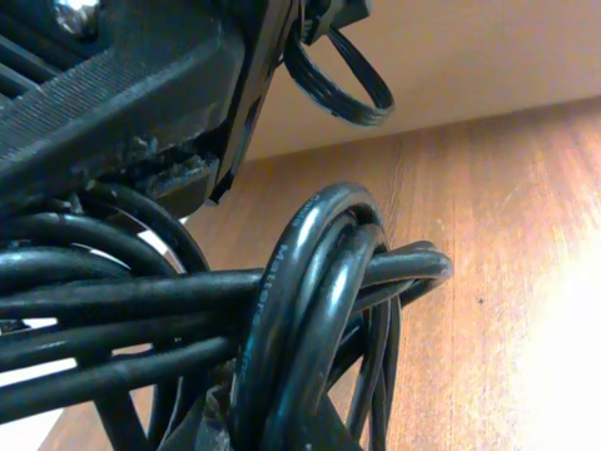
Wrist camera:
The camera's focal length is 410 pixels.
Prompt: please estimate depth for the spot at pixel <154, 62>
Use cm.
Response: The spot at pixel <154, 62> lies at roughly 6.2 cm from the camera.

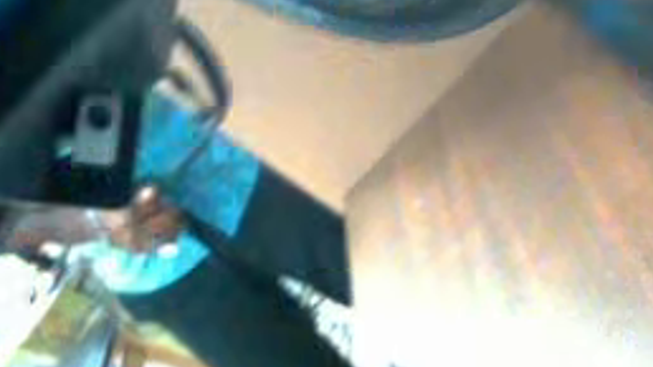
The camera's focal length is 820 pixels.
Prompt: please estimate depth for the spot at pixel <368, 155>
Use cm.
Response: The spot at pixel <368, 155> lies at roughly 104.2 cm from the camera.

